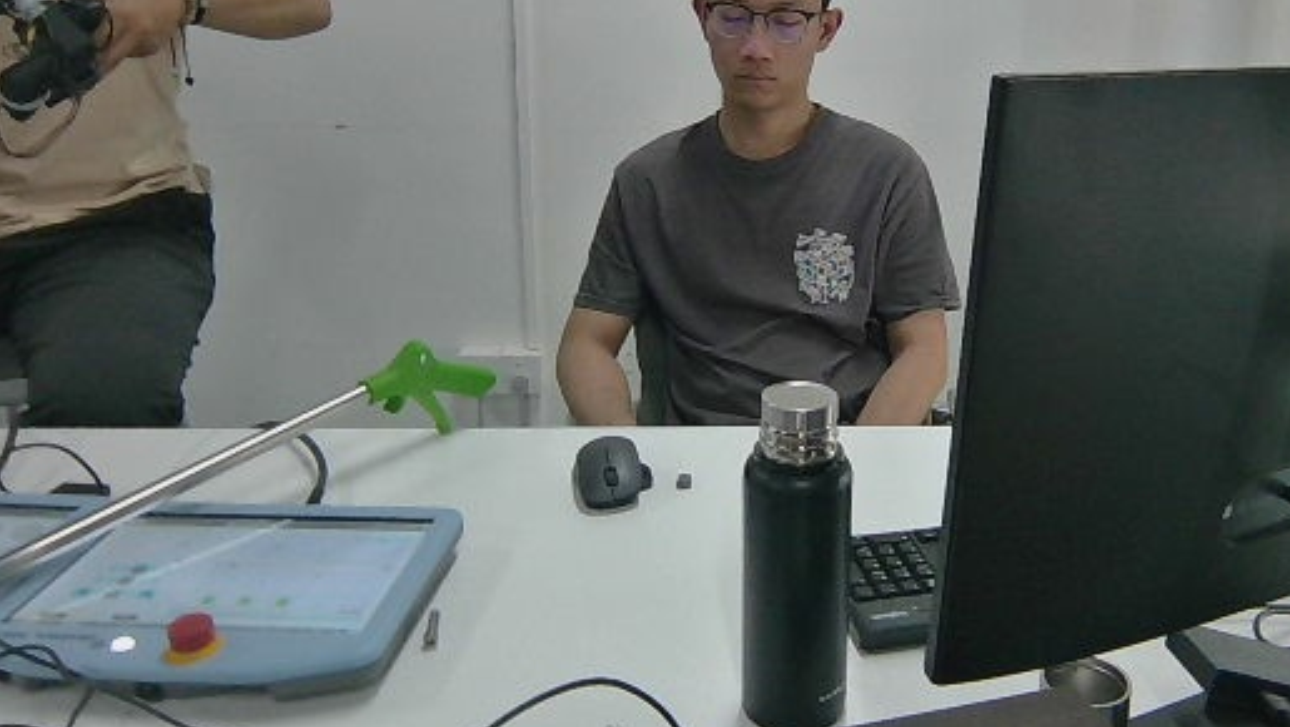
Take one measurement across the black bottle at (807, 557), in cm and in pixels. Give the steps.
True size: about 6.4 cm
Opposite edges: (746, 557), (846, 558)
Size in the image = sqrt((846 - 746)^2 + (558 - 557)^2) = 100 px
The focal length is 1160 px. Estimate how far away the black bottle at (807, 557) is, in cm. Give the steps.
Distance from the camera = focal length * true size / size in the image = 1160 * 6.4 / 100 = 74.2 cm
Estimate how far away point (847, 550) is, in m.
0.75
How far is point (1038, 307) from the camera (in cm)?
53.8
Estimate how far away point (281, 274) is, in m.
2.38
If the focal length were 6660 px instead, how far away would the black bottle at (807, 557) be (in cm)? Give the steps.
Distance from the camera = focal length * true size / size in the image = 6660 * 6.4 / 100 = 426.2 cm
